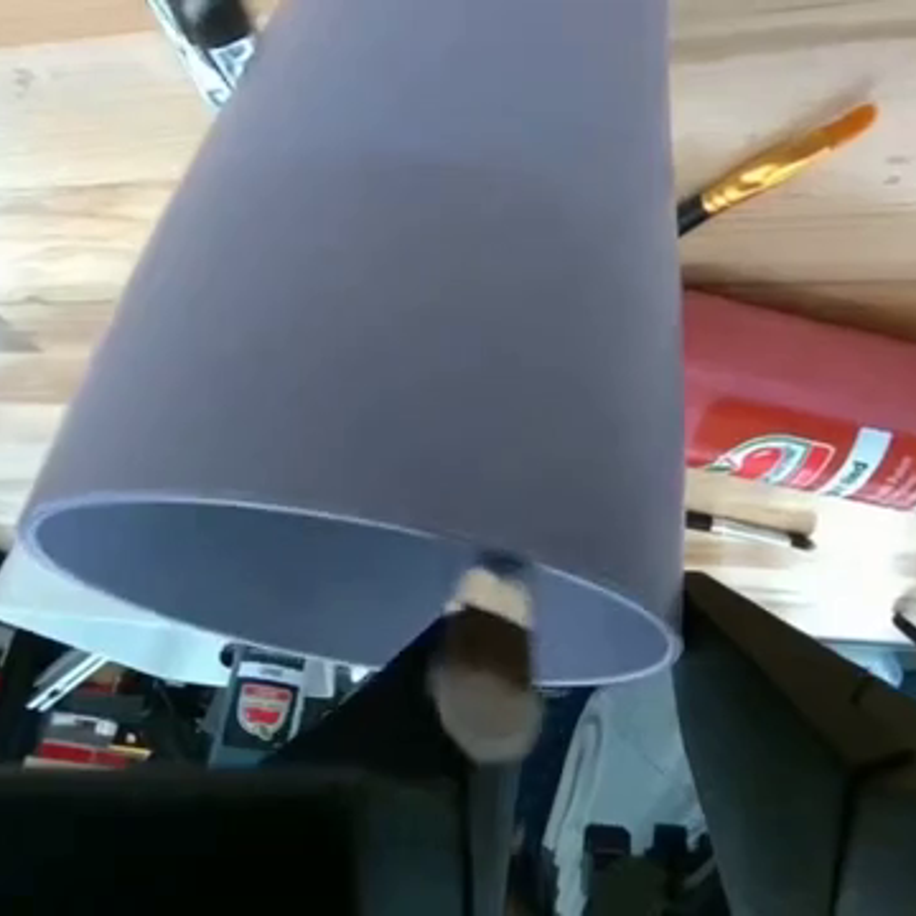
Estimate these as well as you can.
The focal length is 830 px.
Current distance from fingertips to the brush at (479,667)?
Answer: approximately 4 cm
